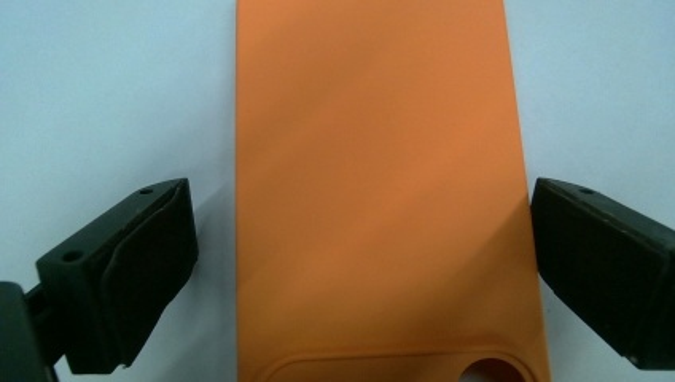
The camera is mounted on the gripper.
Is the flat orange rubber-like case near 382,191 nearer than 160 millimetres to the camera or not?

Yes

Is the point at 421,265 nearer than 40 millimetres to the camera or not?

No

Is the point at 479,298 nearer than 180 millimetres to the camera or not?

Yes

Is the point at 591,304 nearer than 41 millimetres to the camera or not?

No

Is the point at 152,19 nearer than 200 millimetres to the camera or not?

Yes

